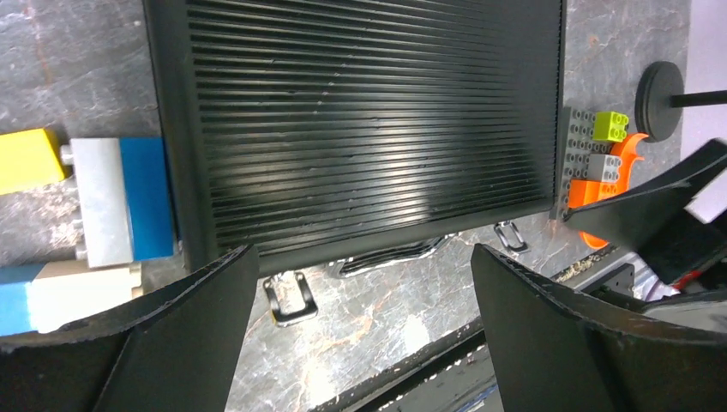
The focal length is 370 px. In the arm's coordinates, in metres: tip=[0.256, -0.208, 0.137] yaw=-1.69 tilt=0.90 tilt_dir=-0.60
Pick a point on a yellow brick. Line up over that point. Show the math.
Yellow brick: at (31, 169)
Spot straight below the gripper: (306, 229)
Offset right in the picture ≈ -0.121 m
Offset up in the picture ≈ 0.033 m
Picture right, in the arm's axes = (cos(yaw), sin(yaw)) = (cos(-1.69), sin(-1.69)) = (-0.119, -0.993)
Picture up, in the arm's axes = (-sin(yaw), cos(yaw)) = (0.993, -0.119)
Move = offset right · picture right + offset up · picture up = -0.121 · (-0.119, -0.993) + 0.033 · (0.993, -0.119) = (0.047, 0.116) m
Target = tip + move = (0.256, -0.208) + (0.047, 0.116) = (0.303, -0.092) m
Length of the move = √(0.047² + 0.116²) = 0.125 m
Already lined up (within 0.02 m)? 0.125 ≥ 0.02, so no
